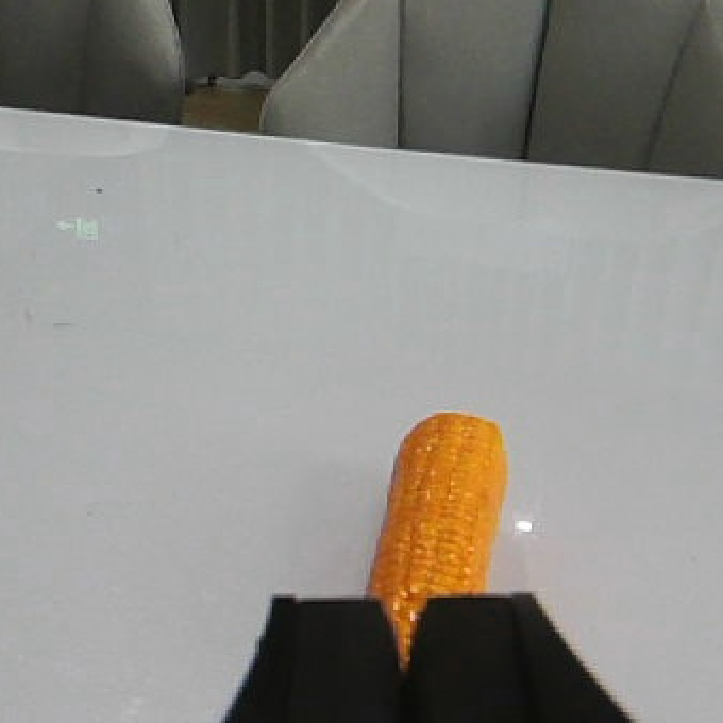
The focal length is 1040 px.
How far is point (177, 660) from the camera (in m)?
0.35
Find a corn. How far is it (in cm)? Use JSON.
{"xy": [447, 485], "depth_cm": 37.9}
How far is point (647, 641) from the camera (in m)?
0.38
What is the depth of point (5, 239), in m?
0.67
